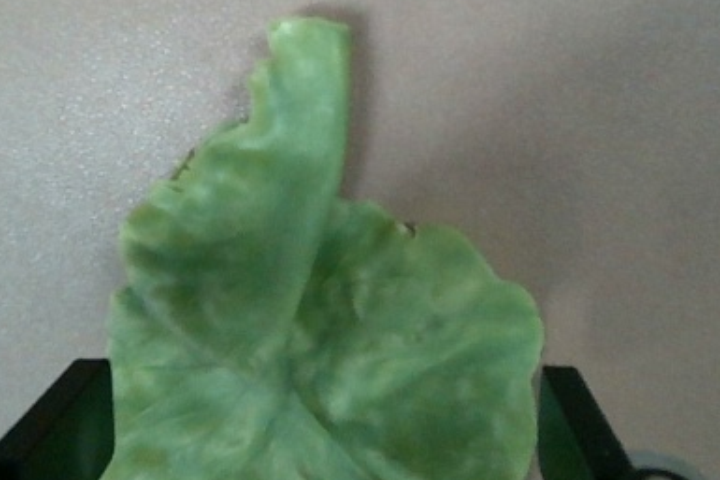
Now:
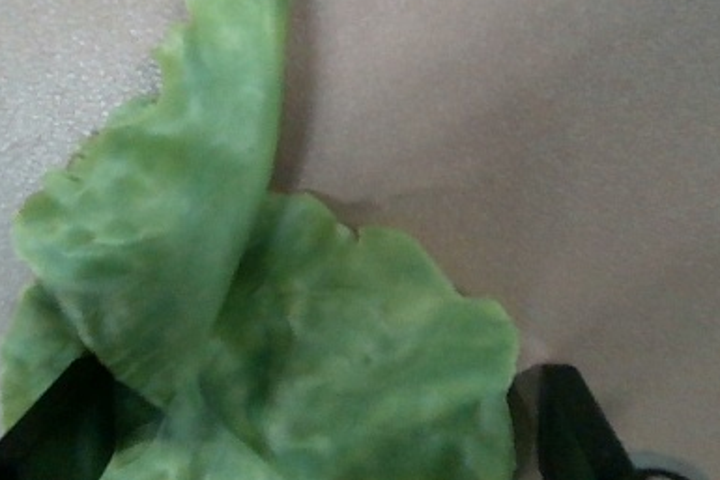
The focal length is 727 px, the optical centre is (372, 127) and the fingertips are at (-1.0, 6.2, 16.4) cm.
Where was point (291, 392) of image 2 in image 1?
[353, 368]
